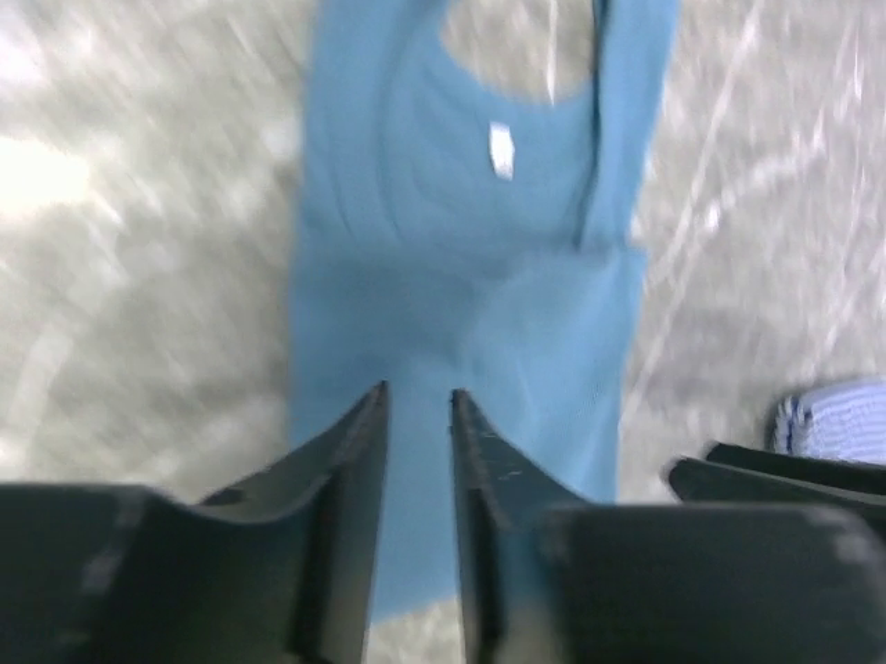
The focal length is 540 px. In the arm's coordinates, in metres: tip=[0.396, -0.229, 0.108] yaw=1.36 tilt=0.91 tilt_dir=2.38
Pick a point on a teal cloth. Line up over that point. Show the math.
Teal cloth: pixel (447, 275)
Where the gripper would land: (305, 350)
Error right in the picture ≈ 0.068 m
Error up in the picture ≈ 0.030 m
Picture right, in the arm's axes = (cos(yaw), sin(yaw)) = (cos(1.36), sin(1.36)) = (0.209, 0.978)
Picture up, in the arm's axes = (-sin(yaw), cos(yaw)) = (-0.978, 0.209)
Move = error right × picture right + error up × picture up = 0.068 × (0.209, 0.978) + 0.030 × (-0.978, 0.209) = (-0.015, 0.073) m
New position = tip + move = (0.396, -0.229) + (-0.015, 0.073) = (0.381, -0.156) m
Length of the move = √((-0.015)² + 0.073²) = 0.075 m
Already lined up (within 0.02 m)? 0.075 ≥ 0.02, so no
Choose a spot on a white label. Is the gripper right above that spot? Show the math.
White label: pixel (503, 148)
Where the gripper would land: (305, 350)
Error right in the picture ≈ 0.097 m
Error up in the picture ≈ 0.091 m
Picture right, in the arm's axes = (cos(yaw), sin(yaw)) = (cos(1.36), sin(1.36)) = (0.209, 0.978)
Picture up, in the arm's axes = (-sin(yaw), cos(yaw)) = (-0.978, 0.209)
Move = error right × picture right + error up × picture up = 0.097 × (0.209, 0.978) + 0.091 × (-0.978, 0.209) = (-0.069, 0.114) m
New position = tip + move = (0.396, -0.229) + (-0.069, 0.114) = (0.327, -0.115) m
Length of the move = √((-0.069)² + 0.114²) = 0.133 m
Lined up (within 0.02 m)? 0.133 ≥ 0.02, so no
